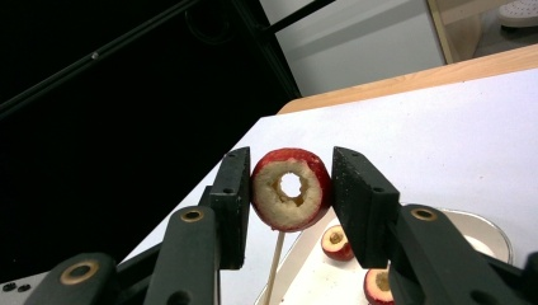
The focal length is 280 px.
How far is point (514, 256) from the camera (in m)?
0.171
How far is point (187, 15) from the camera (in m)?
1.176
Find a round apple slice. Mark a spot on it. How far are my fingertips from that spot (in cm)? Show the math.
Where the fingertips would meet: pixel (290, 168), depth ≈ 11.2 cm
Round apple slice: pixel (289, 212), depth ≈ 8.3 cm
Forward = object depth − fingertip depth = 8.3 − 11.2 = -2.9 cm
Right of the fingertips ≈ -0.2 cm
Down from the fingertips ≈ 1.2 cm
Straight-line distance = √(forward² + right² + down²) = √((-2.9)² + (-0.2)² + 1.2²) = 3.1 cm
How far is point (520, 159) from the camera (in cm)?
21.8
